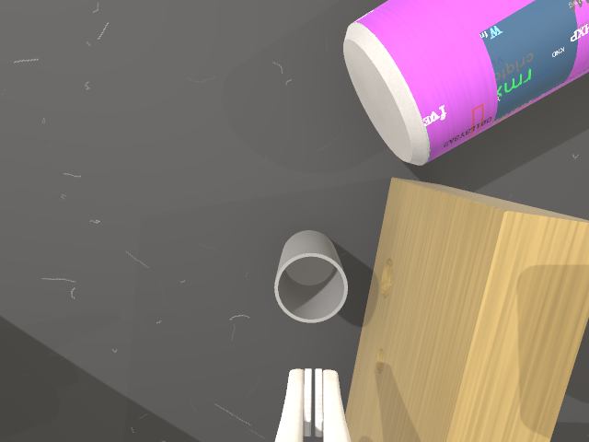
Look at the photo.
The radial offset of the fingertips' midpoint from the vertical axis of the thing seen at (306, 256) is 1.1 cm.
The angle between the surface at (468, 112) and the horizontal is 37°.
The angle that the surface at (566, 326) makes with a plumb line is 90°.
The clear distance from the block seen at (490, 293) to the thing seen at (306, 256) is 2.1 cm.
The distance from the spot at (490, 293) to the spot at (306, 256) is 8.0 cm.
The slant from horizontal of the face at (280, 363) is 0°.
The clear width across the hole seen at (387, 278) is 1.9 cm.
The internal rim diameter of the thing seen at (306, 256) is 2.8 cm.
